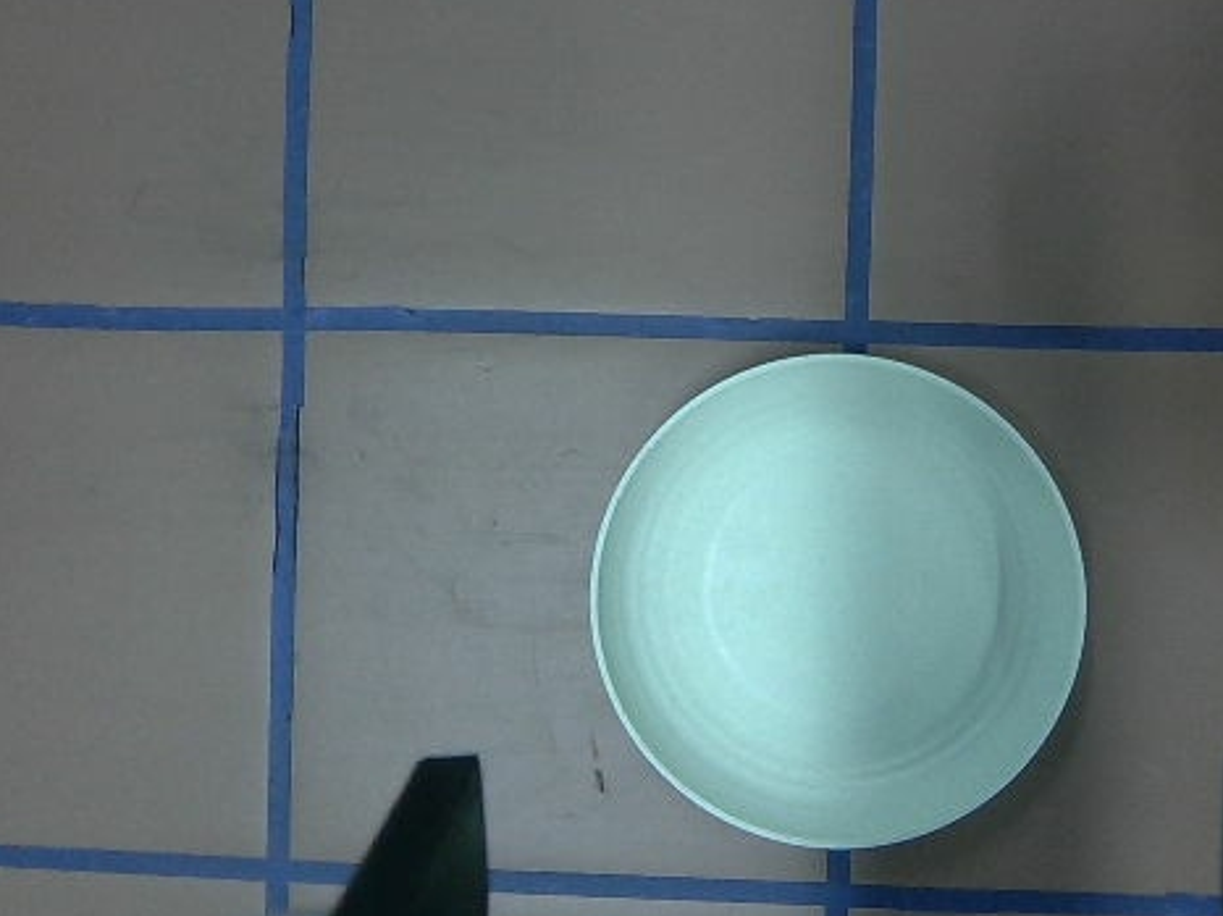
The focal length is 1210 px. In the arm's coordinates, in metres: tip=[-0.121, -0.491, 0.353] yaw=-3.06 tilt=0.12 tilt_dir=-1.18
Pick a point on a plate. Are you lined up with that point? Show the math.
Plate: pixel (841, 565)
Going straight down, the gripper lands at: (815, 487)
Gap right in the image ≈ 0.010 m
Gap up in the image ≈ -0.033 m
Image right, in the arm's axes = (cos(yaw), sin(yaw)) = (cos(-3.06), sin(-3.06)) = (-0.997, -0.082)
Image up, in the arm's axes = (-sin(yaw), cos(yaw)) = (0.082, -0.997)
Move = gap right × image right + gap up × image up = 0.010 × (-0.997, -0.082) + (-0.033) × (0.082, -0.997) = (-0.013, 0.032) m
Target = tip + move = (-0.121, -0.491) + (-0.013, 0.032) = (-0.134, -0.459) m
Distance to move = √((-0.013)² + 0.032²) = 0.035 m
Lined up (within 0.02 m)? 0.035 ≥ 0.02, so no
